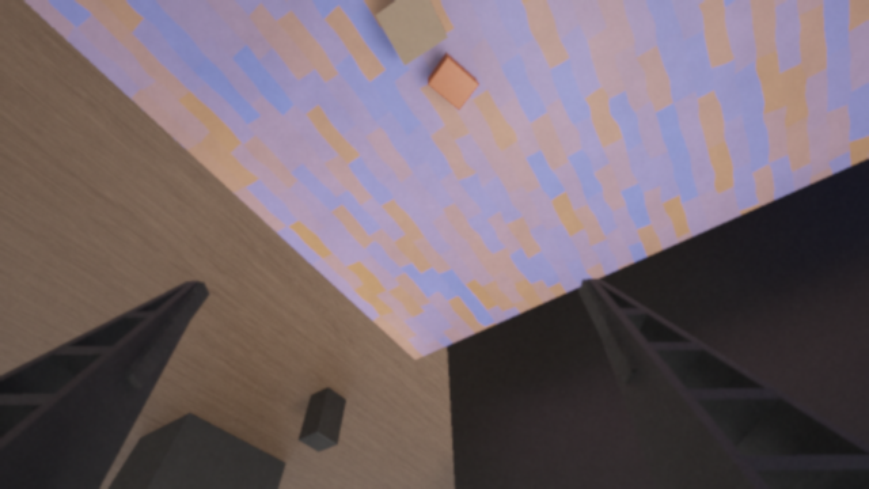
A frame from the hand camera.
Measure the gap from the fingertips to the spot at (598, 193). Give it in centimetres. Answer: It measures 39.7cm.
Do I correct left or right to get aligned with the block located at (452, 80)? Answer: Right, judging by the image.
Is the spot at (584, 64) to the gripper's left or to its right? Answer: My answer: right.
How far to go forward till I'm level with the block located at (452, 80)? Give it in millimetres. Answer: 282mm or so.
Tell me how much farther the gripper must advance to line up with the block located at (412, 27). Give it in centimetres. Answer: Roughly 26.9cm.
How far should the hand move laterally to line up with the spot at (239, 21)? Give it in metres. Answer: Something like 0.160m left.
